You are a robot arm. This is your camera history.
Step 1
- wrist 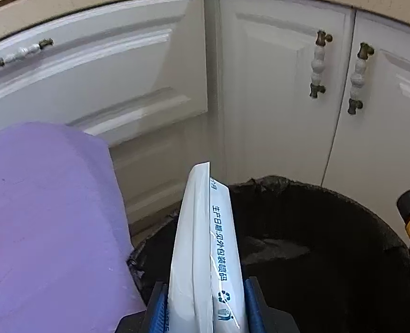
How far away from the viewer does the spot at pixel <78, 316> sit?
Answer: About 117 millimeters
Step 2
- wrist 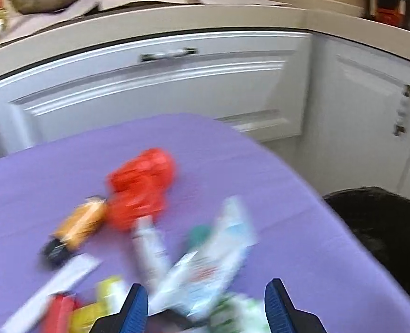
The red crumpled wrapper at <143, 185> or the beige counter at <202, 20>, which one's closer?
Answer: The red crumpled wrapper
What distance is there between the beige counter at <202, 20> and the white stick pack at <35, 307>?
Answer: About 623 millimeters
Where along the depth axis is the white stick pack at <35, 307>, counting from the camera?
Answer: About 158 millimeters
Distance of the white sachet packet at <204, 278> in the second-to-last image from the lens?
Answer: About 97 millimeters
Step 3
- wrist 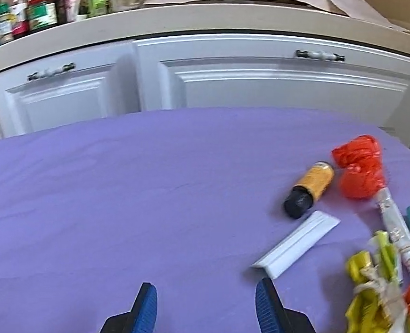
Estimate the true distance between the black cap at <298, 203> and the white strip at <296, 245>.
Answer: About 45 millimeters
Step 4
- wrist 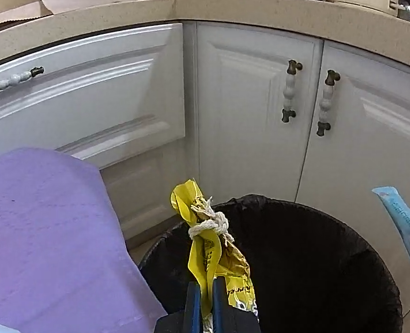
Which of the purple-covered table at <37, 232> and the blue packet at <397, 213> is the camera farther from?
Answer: The purple-covered table
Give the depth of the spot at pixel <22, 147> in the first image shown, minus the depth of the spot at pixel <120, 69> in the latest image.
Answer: -321 millimeters
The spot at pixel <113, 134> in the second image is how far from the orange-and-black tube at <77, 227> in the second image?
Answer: About 207 millimeters
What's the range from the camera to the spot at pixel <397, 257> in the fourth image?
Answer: About 417 millimeters
